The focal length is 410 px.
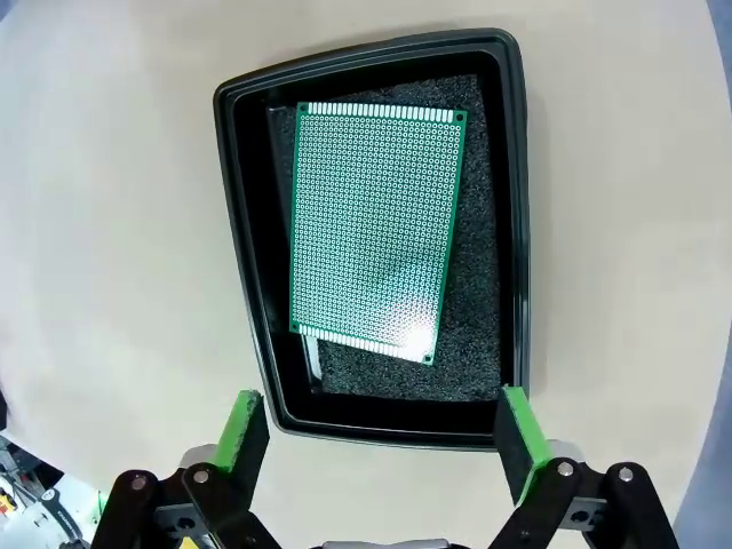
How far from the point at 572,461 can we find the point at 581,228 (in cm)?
12.3

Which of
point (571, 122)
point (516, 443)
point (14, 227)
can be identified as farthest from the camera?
point (14, 227)

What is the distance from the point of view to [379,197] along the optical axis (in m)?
0.188

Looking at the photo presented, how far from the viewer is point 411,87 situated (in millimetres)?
172

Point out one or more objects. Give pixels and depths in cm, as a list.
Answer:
- PCB (375,230): 19.3 cm

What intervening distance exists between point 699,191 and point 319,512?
33.4cm

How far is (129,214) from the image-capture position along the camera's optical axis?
0.259 m

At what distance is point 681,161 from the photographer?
0.150 metres

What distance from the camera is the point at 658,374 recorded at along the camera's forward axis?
0.183 meters

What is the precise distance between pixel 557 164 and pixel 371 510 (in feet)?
0.856

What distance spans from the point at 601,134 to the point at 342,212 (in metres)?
0.130

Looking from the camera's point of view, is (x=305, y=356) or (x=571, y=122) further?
(x=305, y=356)

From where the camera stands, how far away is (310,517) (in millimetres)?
298

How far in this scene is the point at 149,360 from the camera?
298 mm

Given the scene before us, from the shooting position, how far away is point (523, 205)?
157 millimetres

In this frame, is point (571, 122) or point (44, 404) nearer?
point (571, 122)

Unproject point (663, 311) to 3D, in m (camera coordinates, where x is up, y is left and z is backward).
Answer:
(-0.014, -0.152, -0.173)

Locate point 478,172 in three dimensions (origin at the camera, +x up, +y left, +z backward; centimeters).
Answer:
(4.9, -4.9, -17.3)
